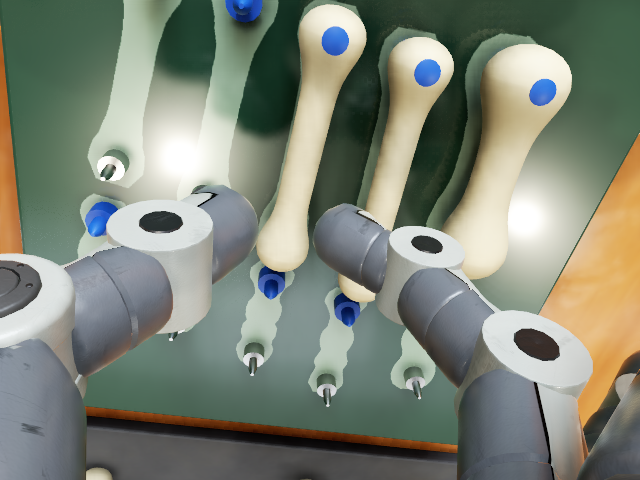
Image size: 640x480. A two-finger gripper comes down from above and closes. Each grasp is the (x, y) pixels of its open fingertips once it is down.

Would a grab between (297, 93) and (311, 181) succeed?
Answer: No

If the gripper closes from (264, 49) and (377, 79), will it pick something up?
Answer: Yes

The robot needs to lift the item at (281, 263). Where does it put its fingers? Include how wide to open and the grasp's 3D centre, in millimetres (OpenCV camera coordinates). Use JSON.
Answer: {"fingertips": [[258, 129], [349, 148]], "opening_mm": 35, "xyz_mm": [-6, -38, 191]}

